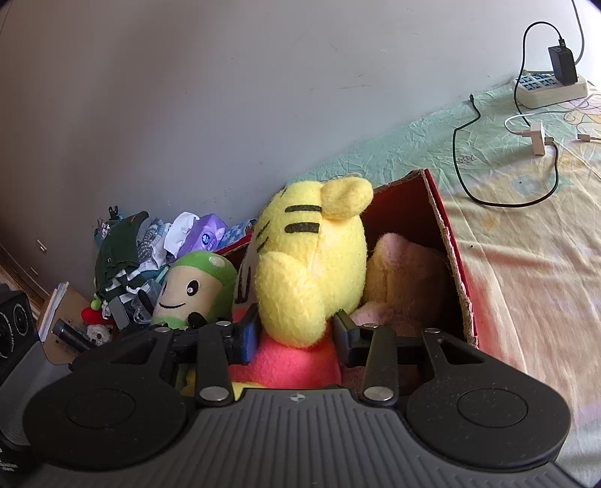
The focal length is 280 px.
If I'm looking through this camera, how far away is the surface at [328, 167] (millimetres)? No need to be exact. Tell me briefly.
590 mm or so.
Give me the range from the camera to the green plush near [192, 289]. Use millimetres. No need to be exact. Tell me briefly.
It's roughly 206 mm from the lens.
Camera-to-tissue pack near [207, 237] range (millimetres)? No need to be exact. Tell me briefly.
Depth: 646 mm.
How far does the box near [447, 225] lie from the point of view of this shot (millimetres)? No need to be exact. Tell me briefly.
137 mm, roughly.
Let me know the depth of the pastel cloth near [526, 233]. Use millimetres. No need to be exact. Tell me briefly.
Maybe 218 mm.
Need depth of the pink plush near [406, 270] from the camera. Use millimetres. No need to be exact. Tell me briefly.
156 mm, roughly.
Checking: how far is the green plush near [192, 289] from the pastel cloth near [526, 233] (millimetres)? No need to be exact. Tell me briefly.
That's roughly 322 mm.
what depth is the tiger plush near [312, 263] at
Use millimetres. No need to be exact. Tell me briefly.
Approximately 117 mm.
